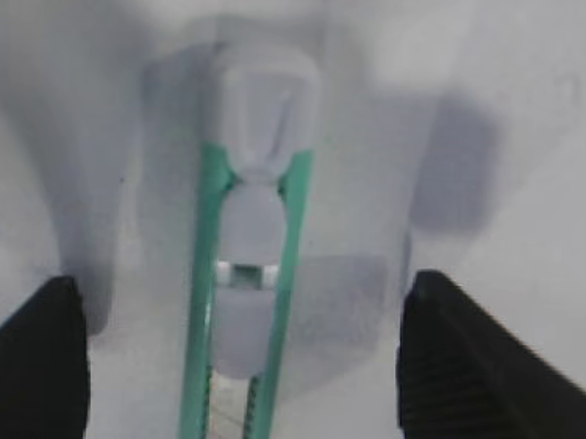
**Tell me how far it is between pixel (250, 266) and pixel (141, 147). In mm, please. Number only.**
24

**How far away does pixel (250, 266) sit from the point where this was shot? In mm, please. Number only.**
110

**Which is the more distant of pixel (416, 32) and pixel (553, 286)?**
pixel (553, 286)

**Looking at this photo, what's the depth of pixel (80, 219)? In mm, please. Number only.**
116

**what depth is pixel (141, 147) at
In mm, please. Number only.**
111

**Quick check: how far is pixel (80, 219) from pixel (128, 135)? In mm, please. Number only.**
16

